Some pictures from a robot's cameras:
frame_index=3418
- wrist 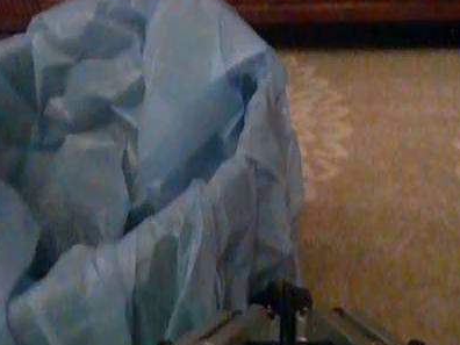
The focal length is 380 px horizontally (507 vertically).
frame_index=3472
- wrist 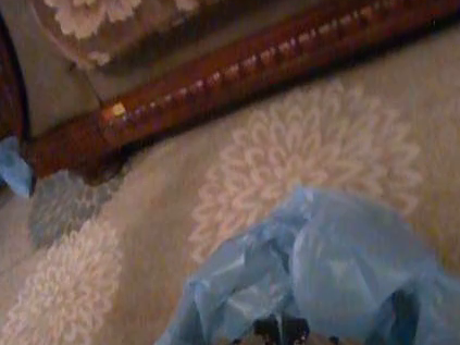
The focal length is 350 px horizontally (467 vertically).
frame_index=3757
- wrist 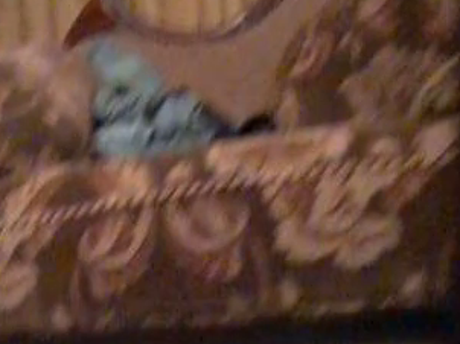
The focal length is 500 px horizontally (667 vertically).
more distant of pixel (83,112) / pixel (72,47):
pixel (72,47)
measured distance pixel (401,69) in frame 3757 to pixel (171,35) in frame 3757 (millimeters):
767
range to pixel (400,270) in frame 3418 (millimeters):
420
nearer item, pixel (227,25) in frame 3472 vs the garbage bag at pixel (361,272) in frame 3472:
garbage bag at pixel (361,272) in frame 3472
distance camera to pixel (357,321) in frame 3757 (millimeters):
868
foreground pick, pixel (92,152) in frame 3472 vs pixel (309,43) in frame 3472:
pixel (309,43) in frame 3472
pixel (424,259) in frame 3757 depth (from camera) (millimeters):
759
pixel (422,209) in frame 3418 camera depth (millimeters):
473
